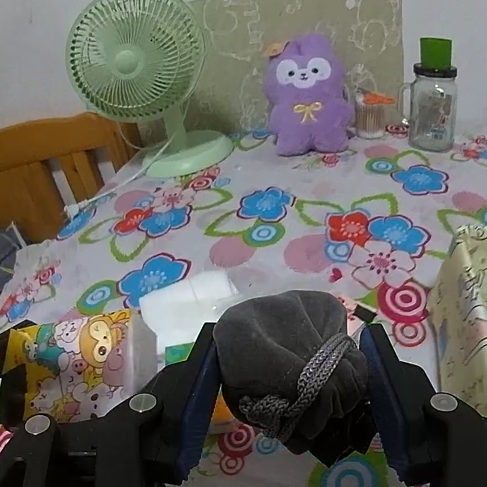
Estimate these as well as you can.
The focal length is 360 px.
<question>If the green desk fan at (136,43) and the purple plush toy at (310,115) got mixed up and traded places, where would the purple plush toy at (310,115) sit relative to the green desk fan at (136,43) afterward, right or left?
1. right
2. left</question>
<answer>2</answer>
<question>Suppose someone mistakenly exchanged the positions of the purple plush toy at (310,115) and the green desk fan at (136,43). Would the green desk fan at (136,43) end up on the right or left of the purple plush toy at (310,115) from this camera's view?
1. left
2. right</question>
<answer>2</answer>
